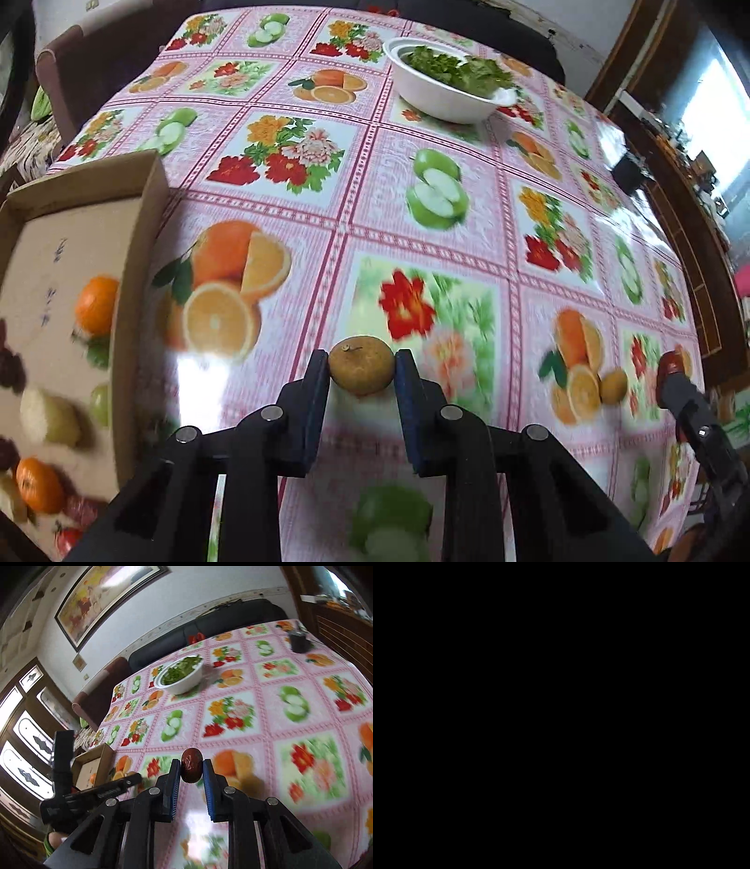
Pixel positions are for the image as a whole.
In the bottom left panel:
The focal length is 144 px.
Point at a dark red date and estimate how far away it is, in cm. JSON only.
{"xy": [191, 766], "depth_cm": 10.8}
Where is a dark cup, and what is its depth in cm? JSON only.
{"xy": [298, 641], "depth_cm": 24.0}
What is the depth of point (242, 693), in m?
0.271
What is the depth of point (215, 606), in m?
1.117
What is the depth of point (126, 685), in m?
0.583
